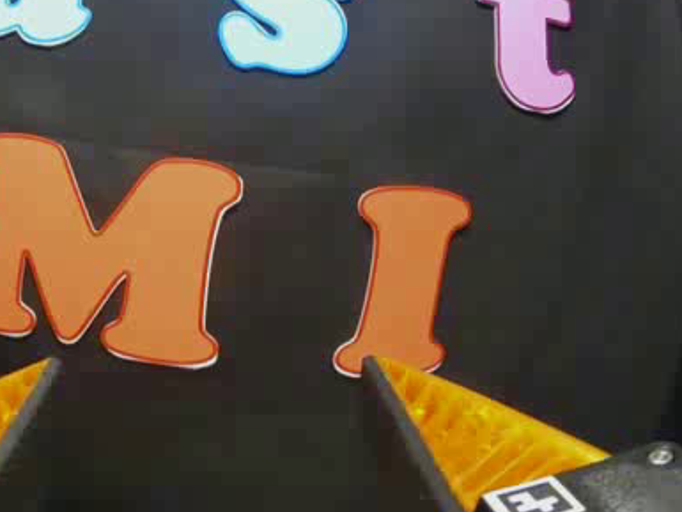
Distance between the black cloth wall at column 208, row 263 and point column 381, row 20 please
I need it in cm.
~48.2 centimetres
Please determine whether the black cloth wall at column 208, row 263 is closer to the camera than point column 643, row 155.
yes
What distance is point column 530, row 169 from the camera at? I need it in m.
~0.854 metres
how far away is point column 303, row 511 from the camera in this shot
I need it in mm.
~773 millimetres
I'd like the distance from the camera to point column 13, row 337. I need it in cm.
~68.9 centimetres
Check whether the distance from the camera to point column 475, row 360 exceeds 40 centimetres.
yes
